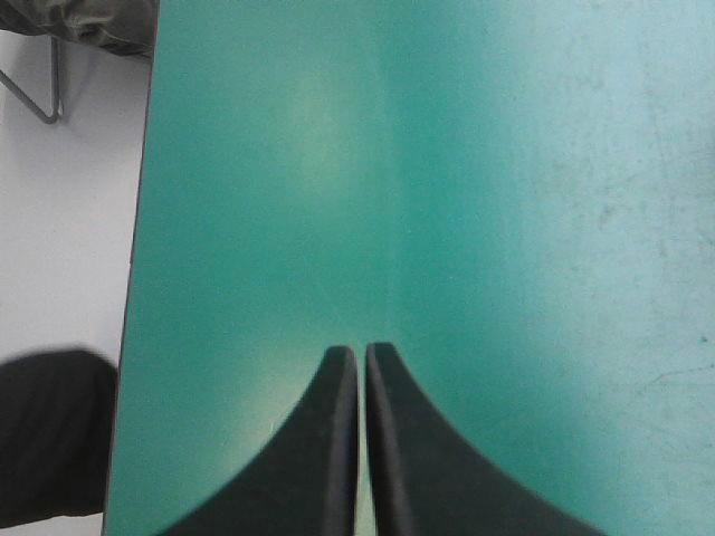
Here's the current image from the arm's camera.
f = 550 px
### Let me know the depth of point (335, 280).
About 0.329 meters from the camera.

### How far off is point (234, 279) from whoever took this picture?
It's about 0.342 meters away.

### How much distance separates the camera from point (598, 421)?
That's 0.281 meters.

